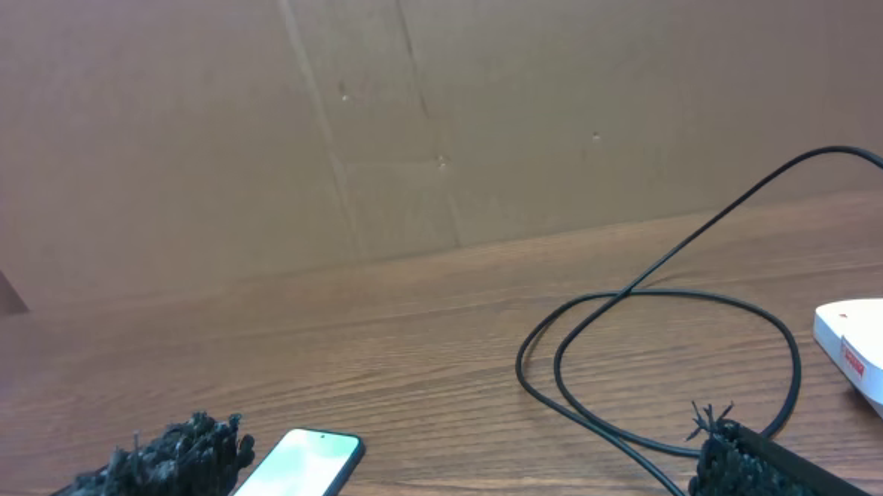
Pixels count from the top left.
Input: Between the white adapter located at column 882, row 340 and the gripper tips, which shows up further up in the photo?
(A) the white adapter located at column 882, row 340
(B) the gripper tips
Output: A
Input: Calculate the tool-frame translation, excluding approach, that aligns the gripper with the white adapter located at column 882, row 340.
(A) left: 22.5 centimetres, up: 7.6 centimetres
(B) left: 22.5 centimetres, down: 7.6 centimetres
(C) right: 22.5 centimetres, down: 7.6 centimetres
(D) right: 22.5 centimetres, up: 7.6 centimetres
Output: C
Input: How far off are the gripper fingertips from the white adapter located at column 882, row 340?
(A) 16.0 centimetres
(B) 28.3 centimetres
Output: B
